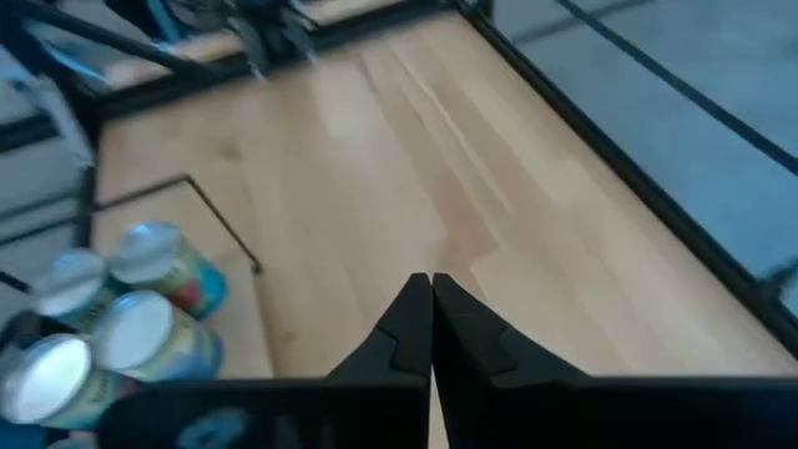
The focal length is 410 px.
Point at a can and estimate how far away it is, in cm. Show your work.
Pixel: (158, 263)
Opposite edges: (124, 240), (225, 295)
Apparent size = √((225 - 124)² + (295 - 240)²) = 115 px
True size ≈ 11.4 cm
Depth = focal length × true size / apparent size = 410 × 11.4 / 115 = 40.6 cm
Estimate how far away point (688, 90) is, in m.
1.80
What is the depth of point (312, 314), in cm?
47.9
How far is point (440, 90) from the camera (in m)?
0.68
